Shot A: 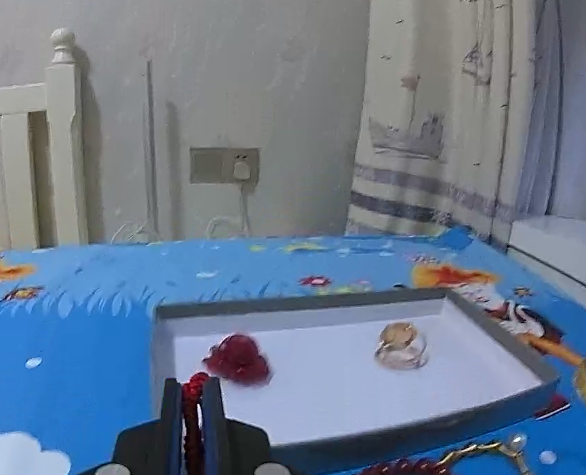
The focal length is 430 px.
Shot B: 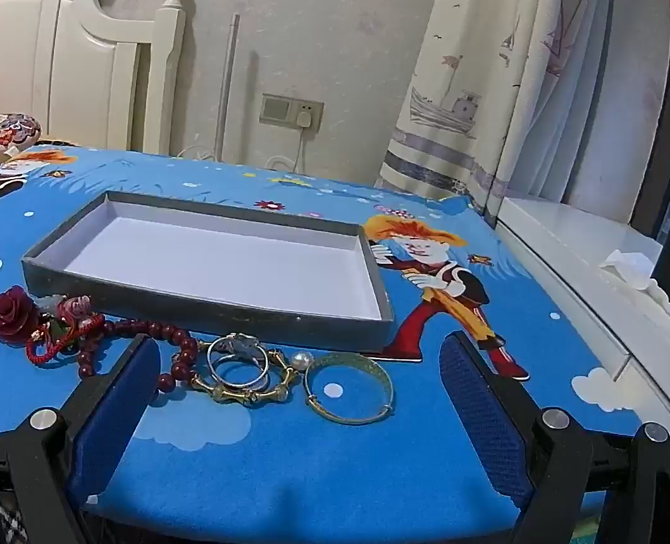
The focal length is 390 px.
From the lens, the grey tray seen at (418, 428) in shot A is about 227 mm away.
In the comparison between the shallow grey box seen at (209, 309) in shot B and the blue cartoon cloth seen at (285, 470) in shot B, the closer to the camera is the blue cartoon cloth.
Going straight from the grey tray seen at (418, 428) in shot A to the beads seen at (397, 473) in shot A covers 29 mm.
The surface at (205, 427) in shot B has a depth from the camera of 203 mm.
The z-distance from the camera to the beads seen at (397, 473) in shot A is 216 mm.
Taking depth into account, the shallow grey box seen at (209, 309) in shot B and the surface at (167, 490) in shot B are 129 mm apart.
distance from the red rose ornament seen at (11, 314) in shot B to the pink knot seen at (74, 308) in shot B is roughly 50 mm
